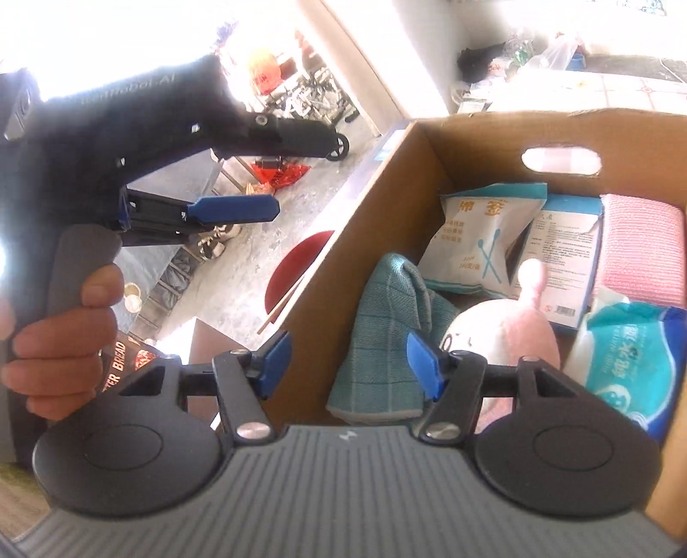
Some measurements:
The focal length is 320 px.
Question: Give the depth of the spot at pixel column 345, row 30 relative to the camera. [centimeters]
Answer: Approximately 125.6 centimeters

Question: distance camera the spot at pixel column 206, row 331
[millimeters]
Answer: Approximately 774 millimeters

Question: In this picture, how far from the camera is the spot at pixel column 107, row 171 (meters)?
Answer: Approximately 0.101 meters

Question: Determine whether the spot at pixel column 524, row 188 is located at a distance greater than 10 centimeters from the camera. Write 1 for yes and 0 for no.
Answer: 1

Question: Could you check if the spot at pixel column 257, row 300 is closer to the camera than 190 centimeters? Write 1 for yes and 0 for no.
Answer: 1

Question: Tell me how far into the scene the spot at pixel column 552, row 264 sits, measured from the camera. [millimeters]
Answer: Approximately 240 millimeters

